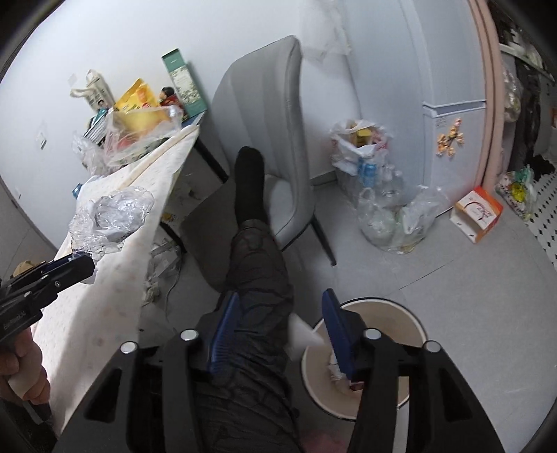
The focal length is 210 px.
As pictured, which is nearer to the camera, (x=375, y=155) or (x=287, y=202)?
(x=287, y=202)

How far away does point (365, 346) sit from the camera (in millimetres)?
70

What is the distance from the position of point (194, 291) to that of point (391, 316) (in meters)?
1.040

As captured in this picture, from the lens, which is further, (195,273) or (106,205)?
(195,273)

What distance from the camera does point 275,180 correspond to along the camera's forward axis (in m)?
0.718

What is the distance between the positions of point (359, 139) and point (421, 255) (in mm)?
618

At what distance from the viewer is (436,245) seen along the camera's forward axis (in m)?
0.779

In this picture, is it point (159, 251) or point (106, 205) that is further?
point (159, 251)

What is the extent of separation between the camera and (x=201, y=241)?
26.41 inches

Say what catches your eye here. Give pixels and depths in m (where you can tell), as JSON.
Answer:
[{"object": "grey chair", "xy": [264, 121], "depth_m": 0.618}, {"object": "round white waste bin", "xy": [382, 306], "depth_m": 0.372}, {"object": "orange box", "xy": [477, 213]}, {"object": "fridge", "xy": [452, 114]}, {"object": "white scrap", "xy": [306, 331], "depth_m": 0.382}]

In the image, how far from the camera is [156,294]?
1.192 metres

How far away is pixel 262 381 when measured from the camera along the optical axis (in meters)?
0.234

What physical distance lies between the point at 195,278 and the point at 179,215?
401mm

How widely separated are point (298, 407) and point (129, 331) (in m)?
0.713

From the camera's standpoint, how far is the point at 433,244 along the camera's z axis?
2.597 ft

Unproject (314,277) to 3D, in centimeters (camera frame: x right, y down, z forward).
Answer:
(16.0, 16.9, 93.3)

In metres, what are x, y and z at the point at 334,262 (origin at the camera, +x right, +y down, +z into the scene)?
(0.247, 0.104, 0.922)

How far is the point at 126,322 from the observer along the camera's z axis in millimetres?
155
